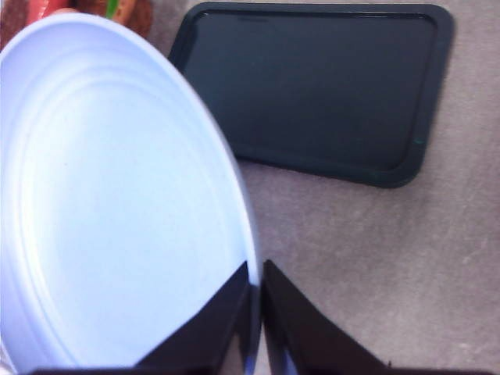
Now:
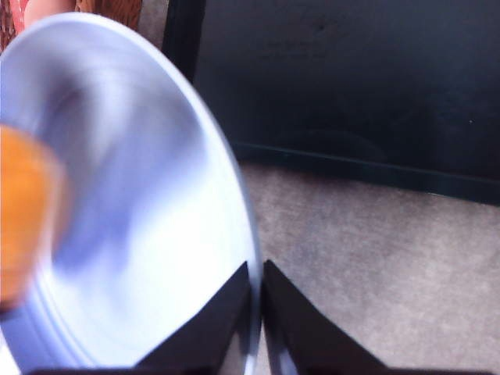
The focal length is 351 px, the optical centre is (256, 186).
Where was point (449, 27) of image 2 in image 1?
[352, 91]
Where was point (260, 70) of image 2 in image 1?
[237, 97]
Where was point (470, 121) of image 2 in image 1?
[359, 140]
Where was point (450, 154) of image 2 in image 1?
[347, 156]
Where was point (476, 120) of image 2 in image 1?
[361, 140]
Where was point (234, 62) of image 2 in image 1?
[219, 89]
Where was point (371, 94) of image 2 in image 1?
[307, 120]
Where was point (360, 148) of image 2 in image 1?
[298, 150]
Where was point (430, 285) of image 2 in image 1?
[331, 230]
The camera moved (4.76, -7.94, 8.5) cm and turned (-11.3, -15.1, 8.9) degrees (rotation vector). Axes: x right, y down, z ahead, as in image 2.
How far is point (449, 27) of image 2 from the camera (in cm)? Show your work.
In image 1: (352, 91)
Lens distortion: small
Without the rotation = (352, 91) rotated by (11.3, 15.1, -8.9) degrees = (450, -31)
Shift in y = -31 - 27 = -58 px
Pixels from centre = -31 - 186 = -217 px
Depth = (focal length · move down - pixels from centre · move ahead) / shift = (351 · (-7.94) - (-217) · 8.5) / (-58) = (-2786.94 - (-1844.5)) / (-58) = -942.44 / (-58) = 16.2 cm
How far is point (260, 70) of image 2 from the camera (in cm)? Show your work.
In image 1: (237, 97)
Lens distortion: small
Without the rotation = (237, 97) rotated by (11.3, 15.1, -8.9) degrees = (312, 13)
Shift in y = 13 - 70 = -57 px
Pixels from centre = 13 - 186 = -173 px
Depth = (focal length · move down - pixels from centre · move ahead) / shift = (351 · (-7.94) - (-173) · 8.5) / (-57) = (-2786.94 - (-1470.5)) / (-57) = -1316.44 / (-57) = 23.1 cm
